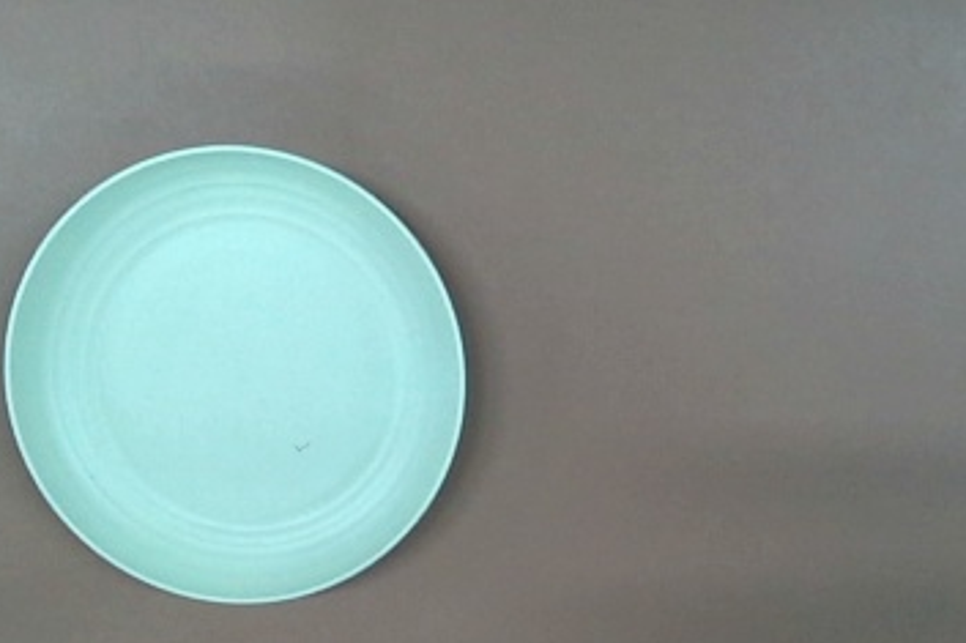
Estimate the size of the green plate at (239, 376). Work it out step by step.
Actual size ≈ 22.8 cm
Edge pixels: (4, 374), (466, 374)
Apparent size = 466 - 4 = 462 px
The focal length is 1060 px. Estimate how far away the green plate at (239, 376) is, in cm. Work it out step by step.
Depth = focal length × actual size / apparent size = 1060 × 22.8 / 462 = 52.3 cm
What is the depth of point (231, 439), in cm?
54.1
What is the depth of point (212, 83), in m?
0.516
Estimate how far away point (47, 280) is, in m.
0.514
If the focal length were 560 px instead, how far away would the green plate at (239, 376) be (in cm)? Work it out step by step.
Depth = focal length × actual size / apparent size = 560 × 22.8 / 462 = 27.6 cm
